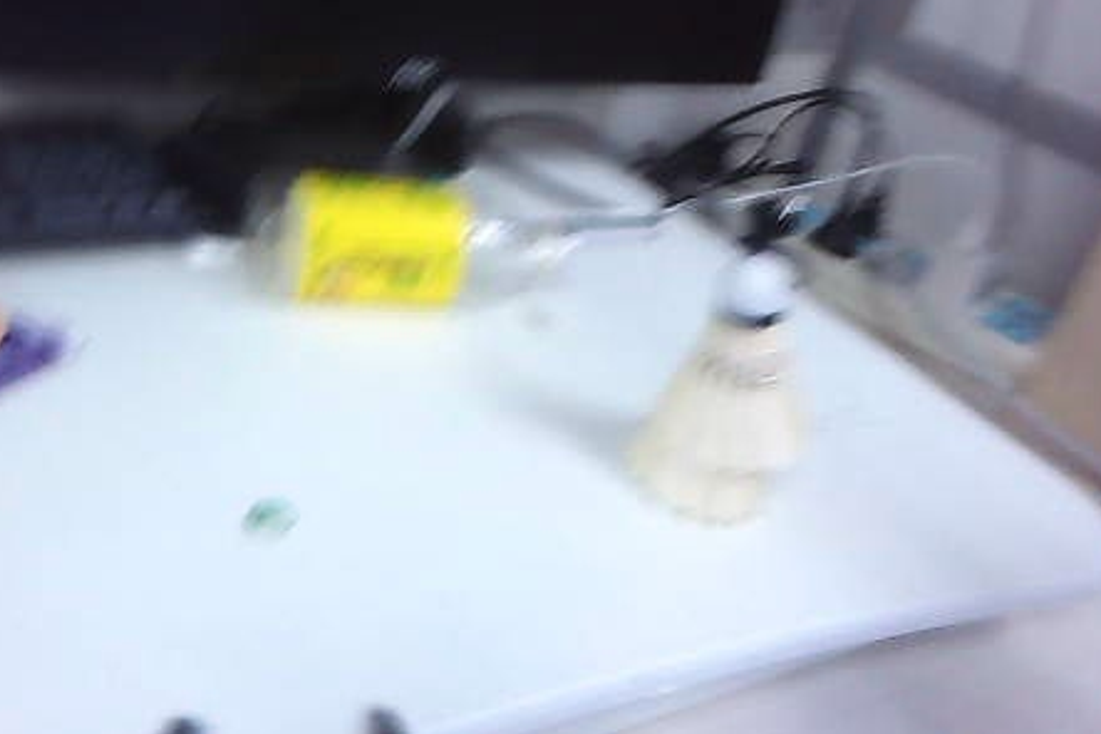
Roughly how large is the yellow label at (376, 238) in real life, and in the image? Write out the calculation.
Physical span ≈ 8.8 cm
Opposite edges: (287, 235), (463, 241)
Span in the image = sqrt((463 - 287)^2 + (241 - 235)^2) = 176 px
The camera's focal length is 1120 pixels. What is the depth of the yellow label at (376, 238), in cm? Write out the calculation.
Depth = focal length * physical span / span in the image = 1120 * 8.8 / 176 = 56.0 cm
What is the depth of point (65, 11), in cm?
54.1
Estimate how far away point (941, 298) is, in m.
0.770
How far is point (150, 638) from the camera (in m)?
0.366
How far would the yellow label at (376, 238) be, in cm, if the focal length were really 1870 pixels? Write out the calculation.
Depth = focal length * physical span / span in the image = 1870 * 8.8 / 176 = 93.5 cm
